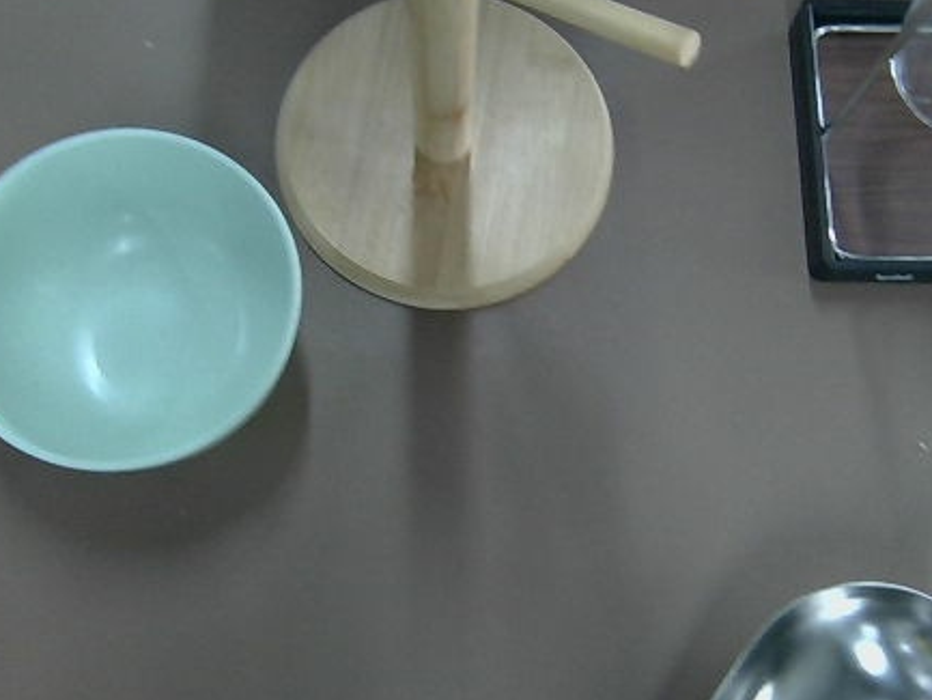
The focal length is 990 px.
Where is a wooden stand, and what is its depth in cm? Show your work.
Position in the image: (444, 145)
Opposite edges: (333, 30), (606, 190)
Apparent size = sqrt((606 - 333)**2 + (190 - 30)**2) = 316 px
Actual size ~ 14.4 cm
Distance = focal length * actual size / apparent size = 990 * 14.4 / 316 = 45.1 cm
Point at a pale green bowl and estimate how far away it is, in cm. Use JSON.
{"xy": [119, 285], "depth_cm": 41.8}
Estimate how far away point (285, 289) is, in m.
0.378
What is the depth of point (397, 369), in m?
0.424
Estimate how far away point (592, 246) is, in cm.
44.0
